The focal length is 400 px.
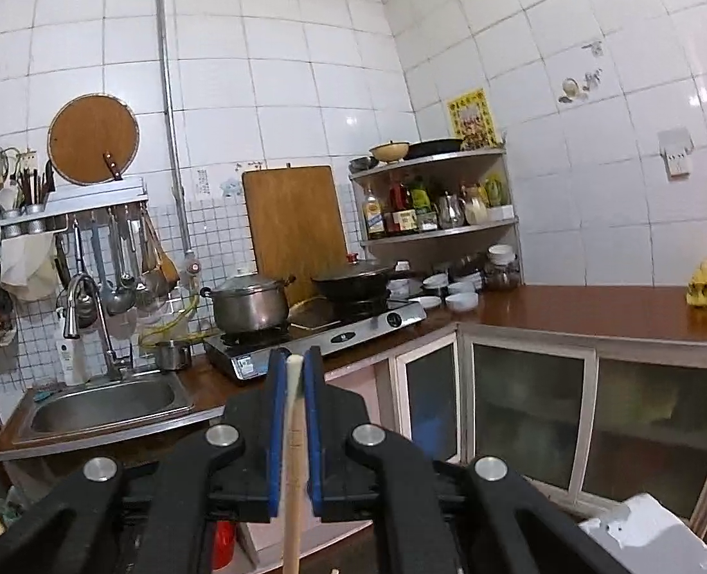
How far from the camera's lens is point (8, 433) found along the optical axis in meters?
0.713

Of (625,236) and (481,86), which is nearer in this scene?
(625,236)

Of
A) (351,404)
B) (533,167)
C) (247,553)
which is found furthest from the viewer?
(533,167)

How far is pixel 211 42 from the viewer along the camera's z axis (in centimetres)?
141.6

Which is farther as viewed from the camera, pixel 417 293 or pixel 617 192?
pixel 417 293

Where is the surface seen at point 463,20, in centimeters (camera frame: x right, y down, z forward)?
(61.1, -130.7, 161.0)

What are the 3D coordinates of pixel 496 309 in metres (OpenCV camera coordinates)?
(0.558, 0.092, 1.471)

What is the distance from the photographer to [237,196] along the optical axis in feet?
5.001

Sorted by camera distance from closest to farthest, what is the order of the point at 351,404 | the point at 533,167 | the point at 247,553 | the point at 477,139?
the point at 351,404 → the point at 247,553 → the point at 533,167 → the point at 477,139

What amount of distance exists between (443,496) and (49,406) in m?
1.316

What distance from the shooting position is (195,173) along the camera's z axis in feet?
4.651

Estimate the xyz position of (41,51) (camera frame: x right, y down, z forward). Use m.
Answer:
(-1.213, -0.938, 0.994)

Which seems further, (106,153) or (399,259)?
(399,259)

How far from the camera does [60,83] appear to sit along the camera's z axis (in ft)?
3.501

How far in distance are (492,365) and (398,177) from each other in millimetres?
959

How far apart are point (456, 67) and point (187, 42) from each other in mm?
1308

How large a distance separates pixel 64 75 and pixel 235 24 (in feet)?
2.679

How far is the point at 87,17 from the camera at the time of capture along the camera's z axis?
108.4 centimetres

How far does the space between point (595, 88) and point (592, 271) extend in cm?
74.9

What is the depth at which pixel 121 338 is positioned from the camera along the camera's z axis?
1239mm

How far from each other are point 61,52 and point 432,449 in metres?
2.164

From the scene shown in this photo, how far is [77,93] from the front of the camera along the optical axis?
111.6 cm

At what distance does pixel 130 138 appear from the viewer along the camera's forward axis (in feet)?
4.086
